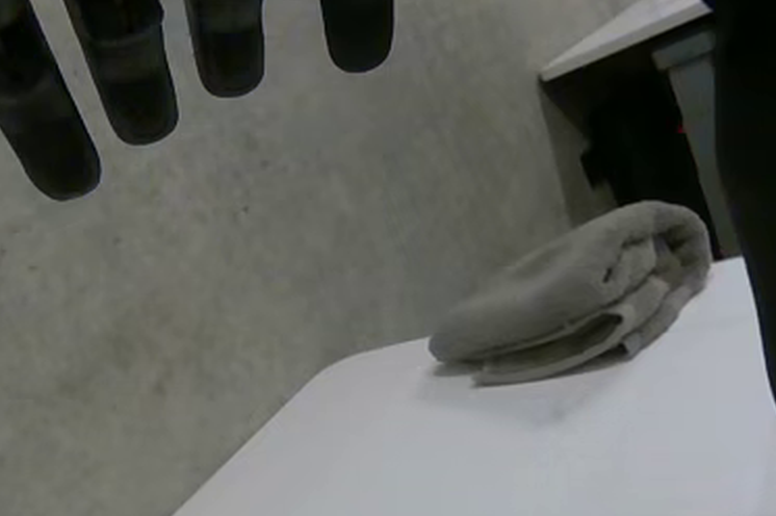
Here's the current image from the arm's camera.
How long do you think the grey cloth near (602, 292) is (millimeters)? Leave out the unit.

230

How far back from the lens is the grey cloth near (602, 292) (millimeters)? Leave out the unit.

607

